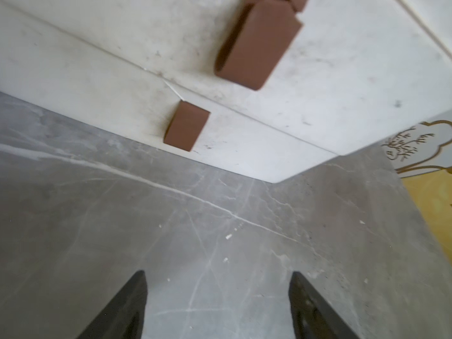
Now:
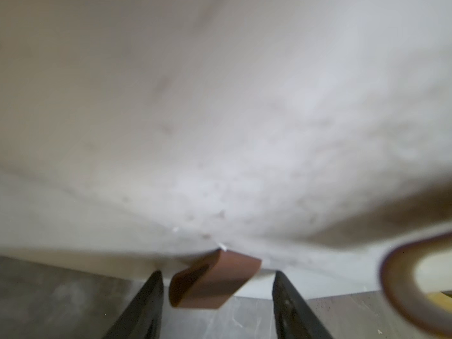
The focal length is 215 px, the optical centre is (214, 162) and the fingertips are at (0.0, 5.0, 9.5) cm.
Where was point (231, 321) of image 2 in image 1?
[218, 180]
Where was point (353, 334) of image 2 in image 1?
[331, 221]
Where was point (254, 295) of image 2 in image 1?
[236, 171]
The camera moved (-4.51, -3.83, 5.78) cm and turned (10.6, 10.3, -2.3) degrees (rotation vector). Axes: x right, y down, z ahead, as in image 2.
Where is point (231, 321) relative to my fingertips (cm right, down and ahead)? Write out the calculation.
Match in image 1: (218, 180)
Lens distortion: small, but non-square pixels can throw off triangulation
Depth by eye ≈ 13.0 cm
Right of the camera ≈ 1.0 cm
Down from the camera ≈ 9.1 cm
Offset = (right, down, depth) - fingertips = (1.0, 9.1, 13.0) - (0.0, 5.0, 9.5) = (1.0, 4.1, 3.5) cm
Between the fingers? no
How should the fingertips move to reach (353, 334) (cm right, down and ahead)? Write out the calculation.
Match in image 1: (331, 221)
Lens distortion: small
Without the rotation = (331, 221) rotated by (-10.6, -10.3, 2.3) degrees = (288, 264)
Disparity in y = 264 - 334 = -70 px
Pixels from centre = 264 - 162 = 102 px
Depth = (focal length × move down - pixels from centre × move ahead) / disparity = (215 × (-3.83) - 102 × 5.78) / (-70) = (-823.45 - 589.56) / (-70) = -1413.01 / (-70) = 20.2 cm
Right of the camera ≈ 13.1 cm
Down from the camera ≈ 15.3 cm
Offset = (right, down, depth) - fingertips = (13.1, 15.3, 20.2) - (0.0, 5.0, 9.5) = (13.1, 10.3, 10.7) cm
Between the fingers? no
